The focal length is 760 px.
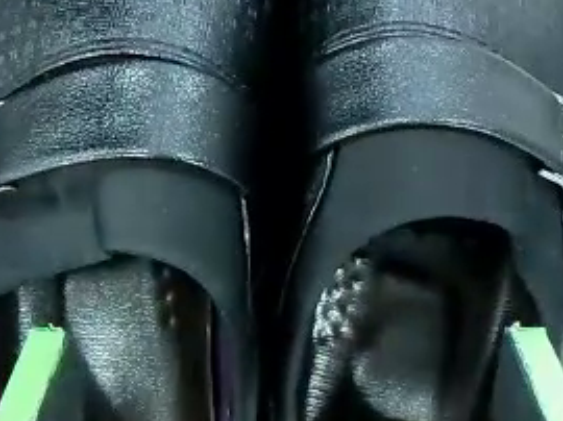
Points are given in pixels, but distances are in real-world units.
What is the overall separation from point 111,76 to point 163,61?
0.010 meters

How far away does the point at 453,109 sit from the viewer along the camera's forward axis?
0.140 meters

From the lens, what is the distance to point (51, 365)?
0.392 ft

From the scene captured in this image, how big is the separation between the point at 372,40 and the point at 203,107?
0.121ft

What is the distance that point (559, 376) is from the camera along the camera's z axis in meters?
0.117

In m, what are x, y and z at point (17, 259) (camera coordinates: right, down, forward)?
(-0.046, 0.009, 0.126)

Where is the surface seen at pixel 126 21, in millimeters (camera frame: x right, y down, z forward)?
(-31, -37, 143)

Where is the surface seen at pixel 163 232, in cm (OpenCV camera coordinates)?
(-2.1, 0.4, 13.4)

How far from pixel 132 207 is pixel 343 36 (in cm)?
5.6

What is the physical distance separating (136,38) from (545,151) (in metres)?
0.084

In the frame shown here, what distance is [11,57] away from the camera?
14.4cm

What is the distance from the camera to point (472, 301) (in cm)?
13.8

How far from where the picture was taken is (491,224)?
13.3 centimetres

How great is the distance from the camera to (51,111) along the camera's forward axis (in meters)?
0.137

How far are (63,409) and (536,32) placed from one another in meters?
0.123

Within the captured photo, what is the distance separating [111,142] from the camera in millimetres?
135

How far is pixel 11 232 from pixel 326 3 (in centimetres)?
8.1

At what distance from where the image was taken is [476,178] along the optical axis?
136 mm
